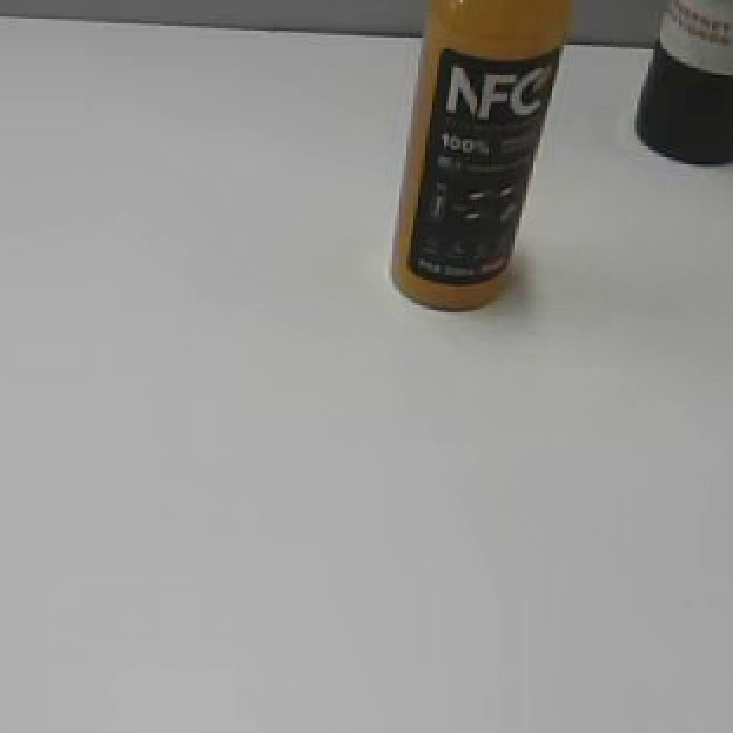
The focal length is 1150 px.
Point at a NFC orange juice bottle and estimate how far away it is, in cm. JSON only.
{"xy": [487, 69], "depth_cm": 42.7}
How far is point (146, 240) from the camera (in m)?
0.558
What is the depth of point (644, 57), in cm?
65.5
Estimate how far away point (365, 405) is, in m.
0.483
